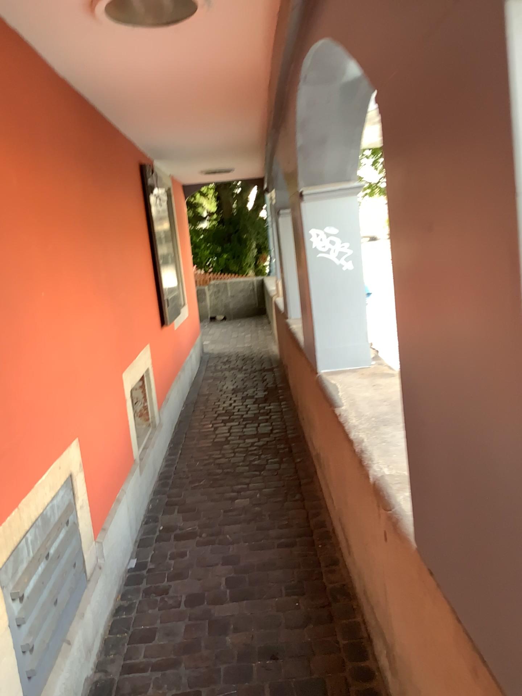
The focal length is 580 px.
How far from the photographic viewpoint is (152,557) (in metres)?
2.72

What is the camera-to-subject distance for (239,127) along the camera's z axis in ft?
12.7

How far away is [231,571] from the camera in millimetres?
2549

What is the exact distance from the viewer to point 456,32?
28.5 inches

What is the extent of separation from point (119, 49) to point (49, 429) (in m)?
1.47

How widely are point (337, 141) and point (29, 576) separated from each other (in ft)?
6.76

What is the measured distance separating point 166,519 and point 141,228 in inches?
81.5

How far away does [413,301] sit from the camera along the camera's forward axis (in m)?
1.06

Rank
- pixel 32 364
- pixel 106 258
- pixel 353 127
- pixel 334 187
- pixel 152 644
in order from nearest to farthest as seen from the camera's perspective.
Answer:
pixel 32 364 → pixel 152 644 → pixel 353 127 → pixel 334 187 → pixel 106 258

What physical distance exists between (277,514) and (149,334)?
167 centimetres

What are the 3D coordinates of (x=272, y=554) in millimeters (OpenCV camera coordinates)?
(45, 959, 2660)

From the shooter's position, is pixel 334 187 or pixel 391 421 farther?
pixel 334 187

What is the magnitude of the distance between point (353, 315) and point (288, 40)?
1.34m

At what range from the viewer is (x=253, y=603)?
231 cm

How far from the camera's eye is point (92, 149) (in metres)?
2.94

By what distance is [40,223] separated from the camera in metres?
2.04

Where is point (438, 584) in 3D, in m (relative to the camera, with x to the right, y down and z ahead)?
(0.34, 0.46, 1.13)

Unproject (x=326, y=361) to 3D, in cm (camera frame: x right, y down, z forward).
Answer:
(33, 8, 302)

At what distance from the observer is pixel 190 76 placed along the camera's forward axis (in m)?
2.66

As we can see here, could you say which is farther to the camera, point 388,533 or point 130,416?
point 130,416

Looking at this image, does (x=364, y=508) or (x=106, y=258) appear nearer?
(x=364, y=508)

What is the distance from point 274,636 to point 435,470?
1.37 metres

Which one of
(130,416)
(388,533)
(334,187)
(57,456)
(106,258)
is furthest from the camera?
(130,416)
